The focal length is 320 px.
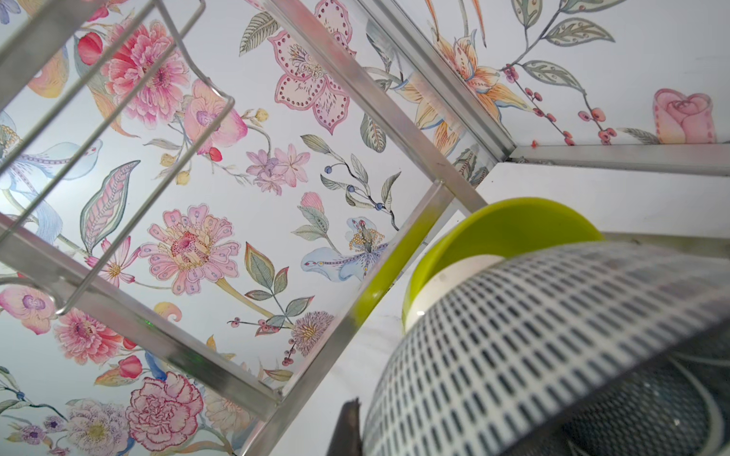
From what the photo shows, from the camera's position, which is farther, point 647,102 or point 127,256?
point 127,256

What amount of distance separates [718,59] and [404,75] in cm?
37.3

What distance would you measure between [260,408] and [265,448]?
0.021 meters

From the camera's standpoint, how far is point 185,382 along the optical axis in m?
0.592

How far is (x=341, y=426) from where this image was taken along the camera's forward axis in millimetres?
80

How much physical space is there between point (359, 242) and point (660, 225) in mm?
411

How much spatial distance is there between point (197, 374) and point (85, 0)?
0.165m

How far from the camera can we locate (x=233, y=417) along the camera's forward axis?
0.618m

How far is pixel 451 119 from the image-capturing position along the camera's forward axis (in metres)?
0.546

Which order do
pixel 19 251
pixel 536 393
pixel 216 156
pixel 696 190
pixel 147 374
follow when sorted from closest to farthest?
pixel 536 393, pixel 19 251, pixel 696 190, pixel 216 156, pixel 147 374

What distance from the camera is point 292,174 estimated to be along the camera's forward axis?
21.13 inches

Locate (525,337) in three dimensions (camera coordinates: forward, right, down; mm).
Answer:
(52, 26, 17)

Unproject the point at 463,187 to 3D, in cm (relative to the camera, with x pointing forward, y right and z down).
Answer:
(19.5, 6.0, -2.3)

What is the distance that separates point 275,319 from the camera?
587mm

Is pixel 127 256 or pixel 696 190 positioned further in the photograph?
pixel 127 256

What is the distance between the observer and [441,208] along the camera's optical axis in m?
0.194

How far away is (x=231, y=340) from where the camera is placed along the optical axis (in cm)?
58.5

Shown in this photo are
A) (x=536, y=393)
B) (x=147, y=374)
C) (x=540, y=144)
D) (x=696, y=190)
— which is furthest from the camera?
(x=147, y=374)

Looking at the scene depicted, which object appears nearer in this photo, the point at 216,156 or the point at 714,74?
the point at 714,74

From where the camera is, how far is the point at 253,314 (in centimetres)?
57.9

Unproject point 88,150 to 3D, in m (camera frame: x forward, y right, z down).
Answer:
(0.492, -0.417, -0.108)

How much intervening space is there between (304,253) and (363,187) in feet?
0.493

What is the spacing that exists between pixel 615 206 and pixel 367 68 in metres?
0.387
